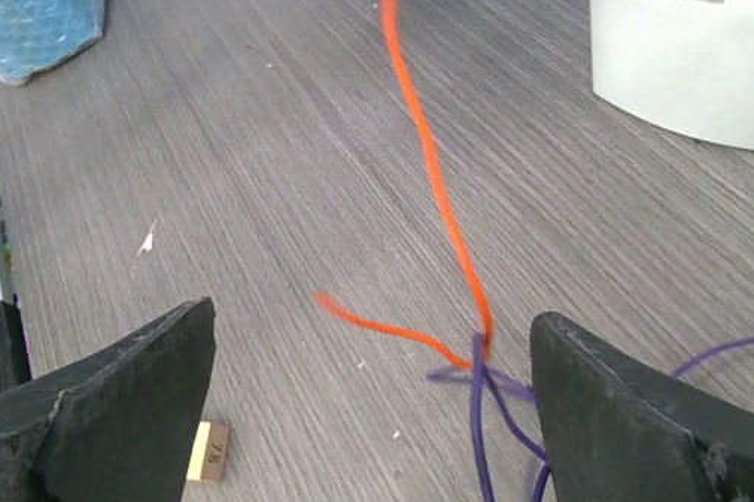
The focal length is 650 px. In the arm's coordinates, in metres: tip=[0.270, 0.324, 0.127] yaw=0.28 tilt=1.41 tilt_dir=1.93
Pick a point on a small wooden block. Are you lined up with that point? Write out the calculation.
Small wooden block: at (209, 453)
Where the gripper would land if lowered vertically: (502, 429)
Offset right in the image ≈ -0.128 m
Offset up in the image ≈ 0.000 m
Image right, in the arm's axes = (cos(yaw), sin(yaw)) = (cos(0.28), sin(0.28)) = (0.961, 0.276)
Image up, in the arm's axes = (-sin(yaw), cos(yaw)) = (-0.276, 0.961)
Move = offset right · image right + offset up · image up = -0.128 · (0.961, 0.276) + 0.000 · (-0.276, 0.961) = (-0.123, -0.035) m
Target = tip + move = (0.270, 0.324) + (-0.123, -0.035) = (0.147, 0.289) m
Distance to move = √((-0.123)² + (-0.035)²) = 0.128 m
Lined up (within 0.02 m)? 0.128 ≥ 0.02, so no
